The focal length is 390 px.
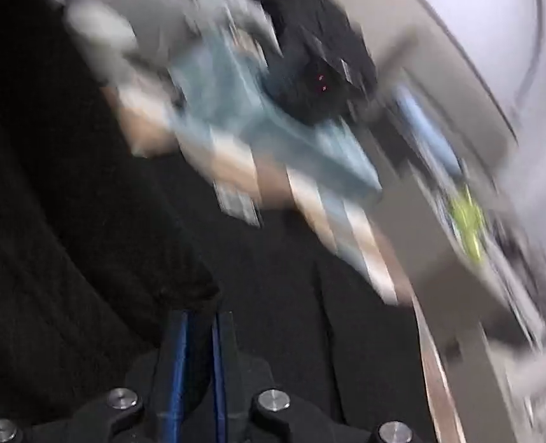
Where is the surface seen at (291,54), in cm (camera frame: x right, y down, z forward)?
(6.9, -50.1, 112.9)

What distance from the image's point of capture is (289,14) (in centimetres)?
174.2

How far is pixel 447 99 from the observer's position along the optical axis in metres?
3.135

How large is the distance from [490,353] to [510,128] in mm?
3625

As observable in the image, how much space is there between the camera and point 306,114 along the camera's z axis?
1.173 metres

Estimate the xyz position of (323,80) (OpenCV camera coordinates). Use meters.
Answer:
(0.159, -0.411, 1.116)

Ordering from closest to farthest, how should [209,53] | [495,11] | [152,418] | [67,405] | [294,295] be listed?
[152,418], [67,405], [294,295], [209,53], [495,11]

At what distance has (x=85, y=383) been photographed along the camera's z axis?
0.200m

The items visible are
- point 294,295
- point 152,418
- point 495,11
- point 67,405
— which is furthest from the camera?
point 495,11

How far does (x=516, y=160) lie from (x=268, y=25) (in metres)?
3.122

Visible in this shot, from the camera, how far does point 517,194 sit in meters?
3.398

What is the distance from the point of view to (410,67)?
9.651 ft

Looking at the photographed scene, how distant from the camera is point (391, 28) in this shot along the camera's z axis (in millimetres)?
2767

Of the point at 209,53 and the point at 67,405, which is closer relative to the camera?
the point at 67,405

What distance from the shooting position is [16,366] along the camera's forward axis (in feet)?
0.602

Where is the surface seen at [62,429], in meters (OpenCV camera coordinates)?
(-0.040, 0.042, 0.063)

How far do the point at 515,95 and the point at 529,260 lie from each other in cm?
166.1

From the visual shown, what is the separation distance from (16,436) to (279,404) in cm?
5.3

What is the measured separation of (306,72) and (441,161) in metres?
2.119

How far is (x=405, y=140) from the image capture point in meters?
2.716

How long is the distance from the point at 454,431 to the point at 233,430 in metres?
0.607

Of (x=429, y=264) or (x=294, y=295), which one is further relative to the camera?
(x=429, y=264)

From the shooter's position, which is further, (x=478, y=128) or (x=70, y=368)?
(x=478, y=128)
